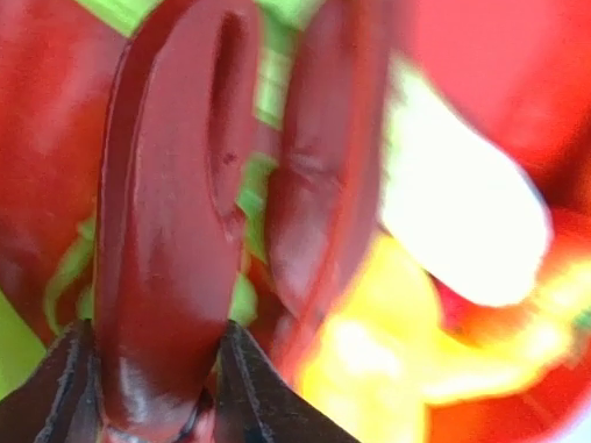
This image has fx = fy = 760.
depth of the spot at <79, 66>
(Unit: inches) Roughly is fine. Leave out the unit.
8

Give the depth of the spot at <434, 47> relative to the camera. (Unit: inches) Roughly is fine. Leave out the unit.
12

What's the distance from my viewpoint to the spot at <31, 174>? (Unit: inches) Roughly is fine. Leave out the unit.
9

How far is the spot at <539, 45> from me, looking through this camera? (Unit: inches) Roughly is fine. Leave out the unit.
14

